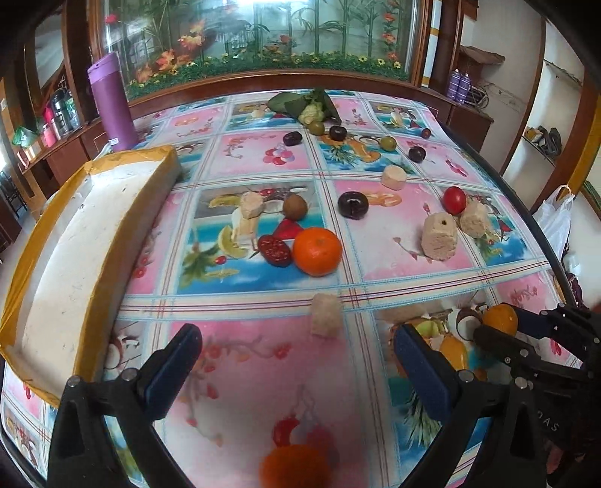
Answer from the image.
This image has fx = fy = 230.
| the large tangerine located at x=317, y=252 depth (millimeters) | 155 |
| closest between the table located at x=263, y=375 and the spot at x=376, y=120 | table located at x=263, y=375 |
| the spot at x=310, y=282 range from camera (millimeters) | 169 |
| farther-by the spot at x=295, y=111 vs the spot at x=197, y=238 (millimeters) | 146 |
